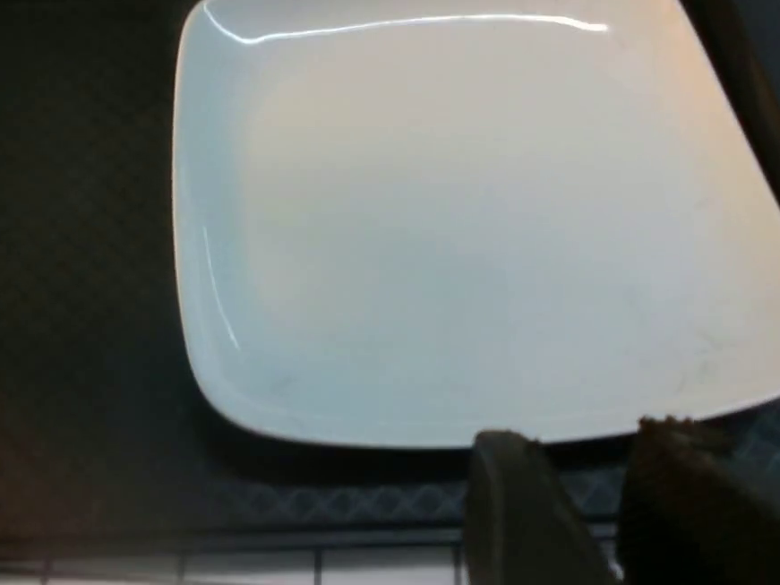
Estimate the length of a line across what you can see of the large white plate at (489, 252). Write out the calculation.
Actual size ≈ 25.7 cm
Edge pixels: (175, 233), (765, 182)
Size in pixels = √((765 - 175)² + (233 - 182)²) = 592 px
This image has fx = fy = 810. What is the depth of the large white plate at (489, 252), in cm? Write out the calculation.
Depth = focal length · actual size / size in pixels = 810 · 25.7 / 592 = 35.2 cm
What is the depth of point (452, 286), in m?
0.344
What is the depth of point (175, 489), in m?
0.302
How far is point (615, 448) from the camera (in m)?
0.304
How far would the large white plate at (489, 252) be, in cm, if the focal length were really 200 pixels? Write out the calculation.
Depth = focal length · actual size / size in pixels = 200 · 25.7 / 592 = 8.7 cm
